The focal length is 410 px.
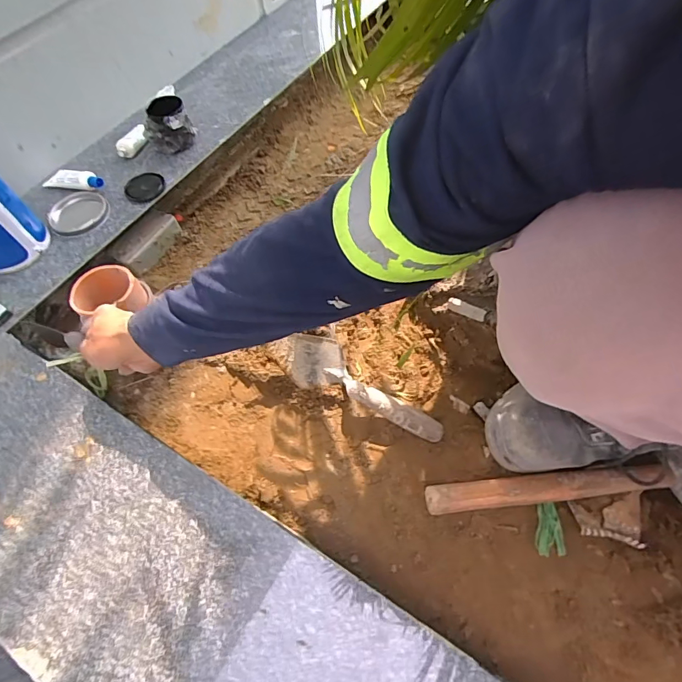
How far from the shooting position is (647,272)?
14.6 cm

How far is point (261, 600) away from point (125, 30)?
93.2 centimetres

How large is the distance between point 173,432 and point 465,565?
403mm

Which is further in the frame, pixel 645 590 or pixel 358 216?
pixel 645 590

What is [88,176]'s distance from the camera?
2.208ft

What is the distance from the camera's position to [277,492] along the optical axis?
0.519 meters

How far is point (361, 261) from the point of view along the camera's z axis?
10.31 inches

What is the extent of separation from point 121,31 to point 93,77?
0.321 feet

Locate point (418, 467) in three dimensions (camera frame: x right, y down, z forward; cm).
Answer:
(9.7, 15.8, 51.7)

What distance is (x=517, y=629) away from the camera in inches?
16.94

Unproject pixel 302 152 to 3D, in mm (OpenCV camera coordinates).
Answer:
(-82, -399, 878)

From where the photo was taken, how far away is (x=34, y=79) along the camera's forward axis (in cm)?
66.2

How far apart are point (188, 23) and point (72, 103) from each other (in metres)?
0.304

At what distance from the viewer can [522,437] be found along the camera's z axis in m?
0.461

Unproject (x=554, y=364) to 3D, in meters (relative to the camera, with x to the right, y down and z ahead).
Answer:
(0.095, 0.011, 0.183)

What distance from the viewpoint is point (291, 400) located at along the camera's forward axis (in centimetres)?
57.2

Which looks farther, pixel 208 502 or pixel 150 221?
pixel 150 221

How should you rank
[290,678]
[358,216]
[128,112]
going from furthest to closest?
1. [128,112]
2. [290,678]
3. [358,216]

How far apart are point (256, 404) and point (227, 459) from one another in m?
0.081

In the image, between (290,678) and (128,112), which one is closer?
(290,678)

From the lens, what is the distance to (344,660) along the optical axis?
0.351 metres

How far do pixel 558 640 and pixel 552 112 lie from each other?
19.77 inches

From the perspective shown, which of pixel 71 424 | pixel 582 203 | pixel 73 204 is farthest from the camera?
pixel 73 204
